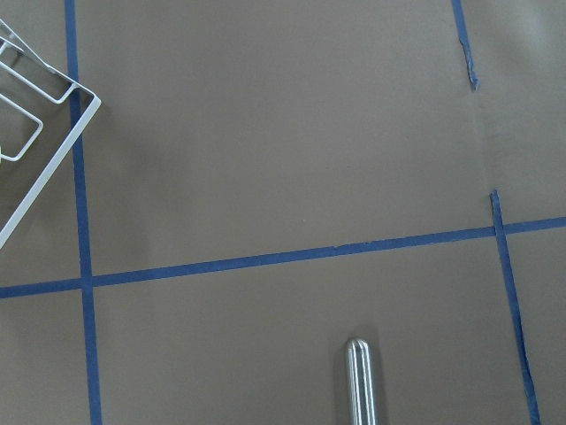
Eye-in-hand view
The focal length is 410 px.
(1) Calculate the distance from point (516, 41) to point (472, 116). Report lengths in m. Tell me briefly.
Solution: 0.101 metres
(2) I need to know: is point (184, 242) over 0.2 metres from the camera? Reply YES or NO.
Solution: YES
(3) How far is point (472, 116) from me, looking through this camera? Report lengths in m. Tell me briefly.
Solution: Depth: 0.423 metres.
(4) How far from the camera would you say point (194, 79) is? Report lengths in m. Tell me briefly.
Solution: 0.410 metres or so.
